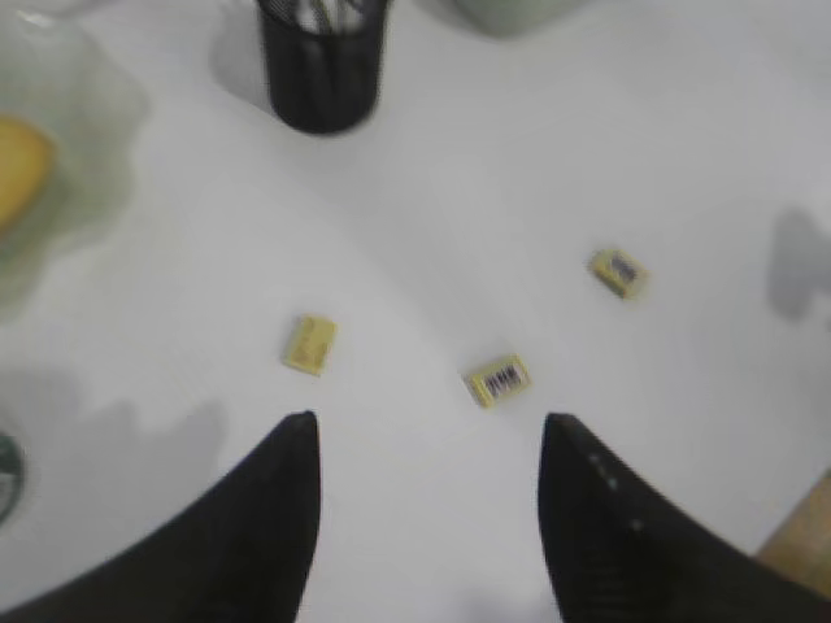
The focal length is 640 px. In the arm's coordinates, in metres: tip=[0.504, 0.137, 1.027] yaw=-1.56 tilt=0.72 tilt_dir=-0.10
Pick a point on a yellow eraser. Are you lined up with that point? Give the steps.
Yellow eraser: at (313, 338)
Going straight down, the gripper lands at: (377, 498)
Offset right in the image ≈ -0.039 m
Offset up in the image ≈ 0.087 m
Image right, in the arm's axes = (cos(yaw), sin(yaw)) = (cos(-1.56), sin(-1.56)) = (0.011, -1.000)
Image up, in the arm's axes = (-sin(yaw), cos(yaw)) = (1.000, 0.011)
Move = offset right × image right + offset up × image up = -0.039 × (0.011, -1.000) + 0.087 × (1.000, 0.011) = (0.087, 0.040) m
New position = tip + move = (0.504, 0.137) + (0.087, 0.040) = (0.591, 0.177) m
Length of the move = √(0.087² + 0.040²) = 0.096 m
Lined up (within 0.02 m)? 0.096 ≥ 0.02, so no
